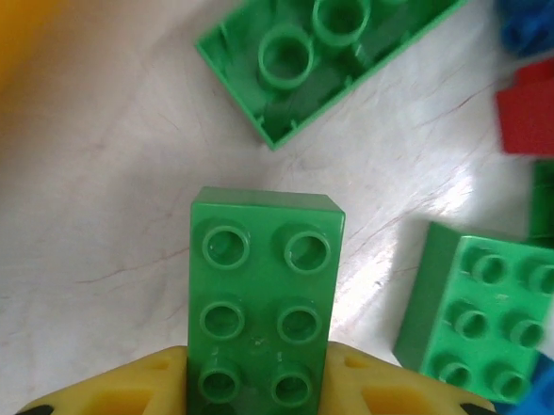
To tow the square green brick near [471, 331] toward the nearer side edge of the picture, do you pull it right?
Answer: Yes.
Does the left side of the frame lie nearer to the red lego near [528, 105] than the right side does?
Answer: No.
